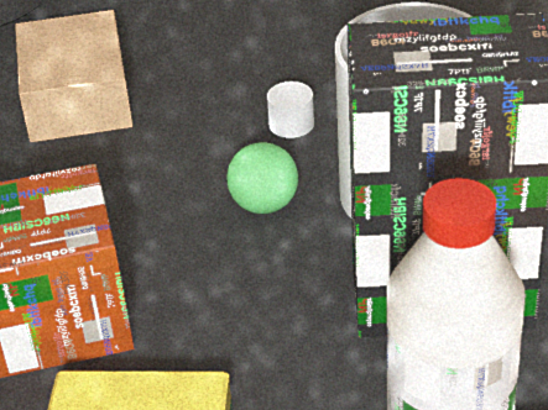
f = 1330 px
Q1. What is the distance between the point at column 281, row 83 and the bottle located at column 454, row 348, measured point to point? Measure in millimetres. Digits only.
A1. 346

Q2. Quick one: the box located at column 72, row 75 or the bottle located at column 454, row 348, which is farther out from the camera?
A2. box

Q3. Of the point at column 281, row 83 and the point at column 502, row 313, which one is farther from the camera?
A3. point at column 281, row 83

Q4. Calculate the distance from the point at column 34, row 184 to the box located at column 72, row 75. Measure in millimetres. Digits only.
A4. 160

Q5. Depth of the point at column 442, row 169 from the viewer? Measure in millimetres. Digits only.
A5. 650

Q6. depth from camera for the point at column 34, row 184
Measure in millimetres. Digits only.
A6. 722

Q7. Please tell me the depth of the point at column 56, row 273 as seen from the camera. Measure in millimetres. Digits only.
A7. 683

